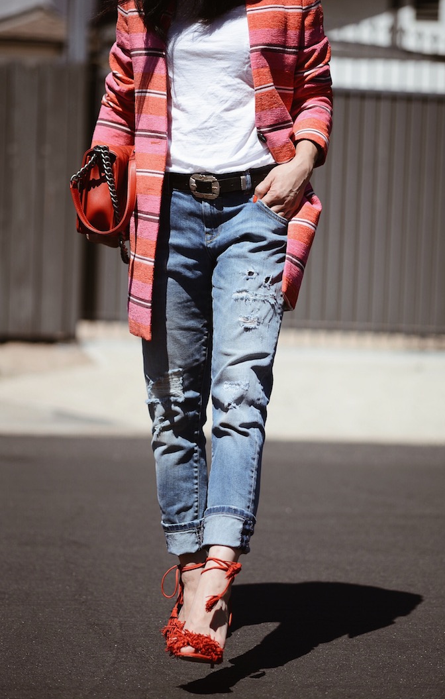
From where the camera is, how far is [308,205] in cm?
480

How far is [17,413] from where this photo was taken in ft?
42.1

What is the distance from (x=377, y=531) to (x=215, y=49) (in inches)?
144

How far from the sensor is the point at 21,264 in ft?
53.1

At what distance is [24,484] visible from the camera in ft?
30.5

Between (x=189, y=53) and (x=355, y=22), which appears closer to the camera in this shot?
(x=189, y=53)

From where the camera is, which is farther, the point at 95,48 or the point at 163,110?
the point at 95,48

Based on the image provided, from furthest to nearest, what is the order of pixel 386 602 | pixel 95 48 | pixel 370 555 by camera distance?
pixel 95 48 → pixel 370 555 → pixel 386 602

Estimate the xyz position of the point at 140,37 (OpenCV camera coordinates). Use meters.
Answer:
(-0.21, -0.79, 4.76)

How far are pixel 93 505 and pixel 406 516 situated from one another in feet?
4.68

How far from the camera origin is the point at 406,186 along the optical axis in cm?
1735

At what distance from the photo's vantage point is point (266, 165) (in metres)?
4.76

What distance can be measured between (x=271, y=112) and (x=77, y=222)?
61cm

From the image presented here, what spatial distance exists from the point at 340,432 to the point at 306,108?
26.2 ft

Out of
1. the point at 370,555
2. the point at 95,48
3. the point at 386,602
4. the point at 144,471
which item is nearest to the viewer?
the point at 386,602

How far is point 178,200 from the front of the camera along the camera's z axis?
4.79 meters

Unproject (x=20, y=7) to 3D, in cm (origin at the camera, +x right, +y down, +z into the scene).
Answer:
(-377, -637, 3484)

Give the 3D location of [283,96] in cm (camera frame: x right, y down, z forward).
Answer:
(15, -64, 475)

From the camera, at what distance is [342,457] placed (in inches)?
443

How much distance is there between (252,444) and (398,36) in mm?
27001

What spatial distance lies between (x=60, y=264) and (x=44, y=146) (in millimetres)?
1025

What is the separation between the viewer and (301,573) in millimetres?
6617

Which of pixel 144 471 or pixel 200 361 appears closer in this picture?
pixel 200 361
